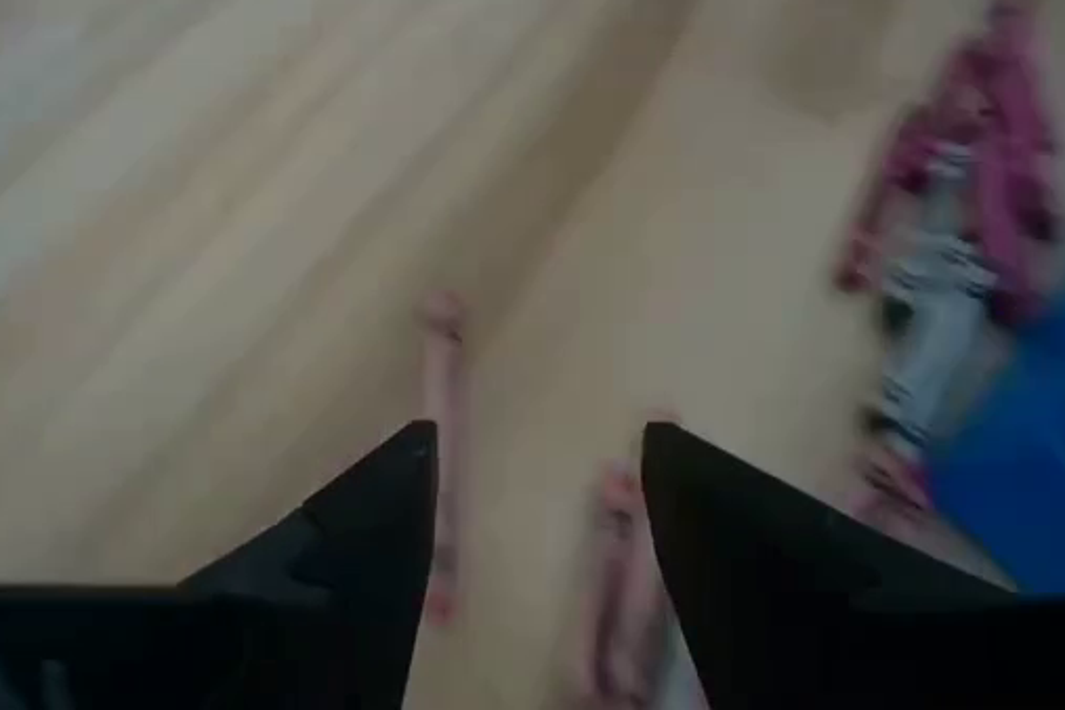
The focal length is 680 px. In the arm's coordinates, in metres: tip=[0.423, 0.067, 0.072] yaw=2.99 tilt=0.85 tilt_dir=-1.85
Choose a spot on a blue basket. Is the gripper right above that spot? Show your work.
Blue basket: pixel (1021, 492)
Where the gripper would land: (482, 545)
Error right in the image: about 0.123 m
Error up in the image: about 0.008 m
Image right, in the arm's axes = (cos(yaw), sin(yaw)) = (cos(2.99), sin(2.99)) = (-0.989, 0.151)
Image up, in the arm's axes = (-sin(yaw), cos(yaw)) = (-0.151, -0.989)
Move = error right * image right + error up * image up = 0.123 * (-0.989, 0.151) + 0.008 * (-0.151, -0.989) = (-0.123, 0.011) m
New position = tip + move = (0.423, 0.067) + (-0.123, 0.011) = (0.300, 0.078) m
Length of the move = sqrt((-0.123)^2 + 0.011^2) = 0.123 m
Lined up (within 0.02 m)? 0.123 >= 0.02, so no
